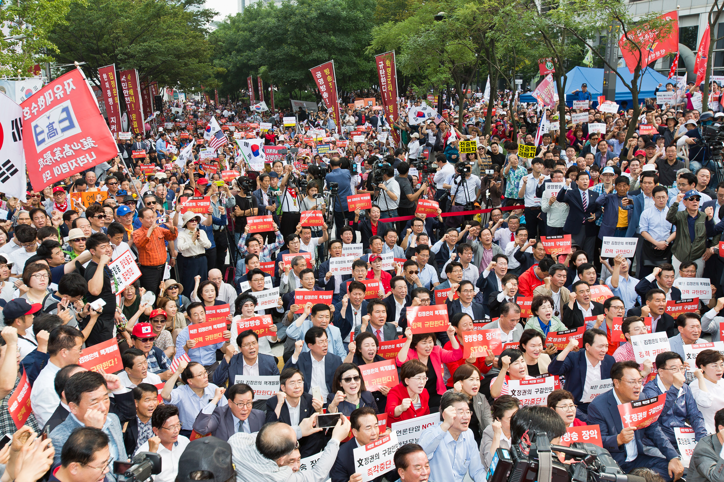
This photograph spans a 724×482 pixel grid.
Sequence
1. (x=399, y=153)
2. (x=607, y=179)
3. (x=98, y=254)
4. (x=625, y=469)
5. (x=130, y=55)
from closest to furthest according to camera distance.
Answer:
(x=625, y=469)
(x=98, y=254)
(x=607, y=179)
(x=399, y=153)
(x=130, y=55)

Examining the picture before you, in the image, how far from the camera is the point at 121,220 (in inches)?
298

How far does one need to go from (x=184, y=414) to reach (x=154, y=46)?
28.0m

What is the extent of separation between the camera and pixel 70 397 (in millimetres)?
3502

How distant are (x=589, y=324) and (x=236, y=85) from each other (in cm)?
4259

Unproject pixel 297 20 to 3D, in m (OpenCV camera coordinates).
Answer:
(-3.85, -13.10, 33.88)

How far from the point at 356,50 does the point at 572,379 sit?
1291 inches

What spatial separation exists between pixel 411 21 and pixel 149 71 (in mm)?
15836

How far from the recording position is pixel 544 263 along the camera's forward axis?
22.0 ft

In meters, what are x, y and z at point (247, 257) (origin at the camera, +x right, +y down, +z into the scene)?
(-1.47, 0.21, 7.30)

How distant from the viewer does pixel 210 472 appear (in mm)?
2799

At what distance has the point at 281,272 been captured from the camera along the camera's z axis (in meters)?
7.42

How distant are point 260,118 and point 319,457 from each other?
32.4 m

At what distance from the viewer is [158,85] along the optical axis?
36.8 metres

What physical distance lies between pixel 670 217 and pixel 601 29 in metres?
6.92

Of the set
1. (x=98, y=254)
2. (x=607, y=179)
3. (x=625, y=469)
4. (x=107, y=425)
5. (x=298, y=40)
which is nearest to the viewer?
(x=107, y=425)

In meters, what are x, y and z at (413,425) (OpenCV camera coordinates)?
(0.39, 1.39, 4.31)

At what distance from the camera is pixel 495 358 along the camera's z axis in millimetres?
5492

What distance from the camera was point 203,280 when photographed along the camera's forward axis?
7.65 metres

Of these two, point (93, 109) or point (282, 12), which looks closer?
point (93, 109)

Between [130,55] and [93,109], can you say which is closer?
[93,109]

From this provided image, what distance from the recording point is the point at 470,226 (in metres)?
8.05
